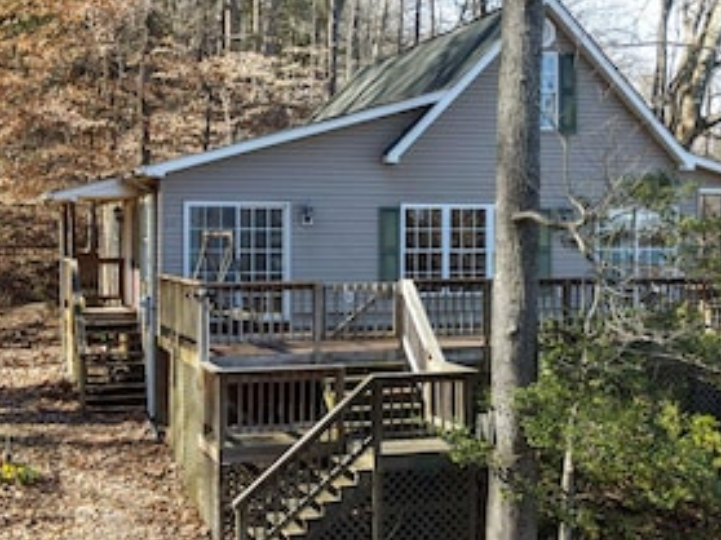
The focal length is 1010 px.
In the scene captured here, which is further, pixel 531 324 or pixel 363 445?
pixel 363 445

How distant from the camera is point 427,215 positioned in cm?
1579

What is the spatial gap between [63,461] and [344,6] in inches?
774

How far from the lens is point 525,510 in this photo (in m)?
8.52

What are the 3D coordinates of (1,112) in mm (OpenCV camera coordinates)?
(-6958, -3063, 20198)

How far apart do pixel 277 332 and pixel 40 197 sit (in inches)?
270

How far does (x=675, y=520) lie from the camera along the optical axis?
475 inches

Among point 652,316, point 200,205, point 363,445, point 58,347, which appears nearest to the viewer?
point 652,316

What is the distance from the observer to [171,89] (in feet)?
71.6

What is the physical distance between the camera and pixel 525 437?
8.37 m

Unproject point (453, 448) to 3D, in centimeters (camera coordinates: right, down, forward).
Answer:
(81, 155, 875)

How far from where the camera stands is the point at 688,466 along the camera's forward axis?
26.1 ft

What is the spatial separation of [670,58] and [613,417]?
20938 mm

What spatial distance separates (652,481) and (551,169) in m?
8.09

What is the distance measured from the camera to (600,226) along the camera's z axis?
8.17 meters

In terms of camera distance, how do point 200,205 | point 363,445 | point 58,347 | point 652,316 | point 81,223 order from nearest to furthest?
1. point 652,316
2. point 363,445
3. point 200,205
4. point 58,347
5. point 81,223

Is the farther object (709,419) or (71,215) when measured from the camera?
(71,215)

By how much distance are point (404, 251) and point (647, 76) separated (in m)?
15.3

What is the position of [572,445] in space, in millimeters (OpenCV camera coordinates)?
(1690, 1397, 7968)

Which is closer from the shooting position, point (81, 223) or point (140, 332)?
point (140, 332)

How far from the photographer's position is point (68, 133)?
2062cm

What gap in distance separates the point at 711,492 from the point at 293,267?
26.6 feet

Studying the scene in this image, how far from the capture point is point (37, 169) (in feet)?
67.3
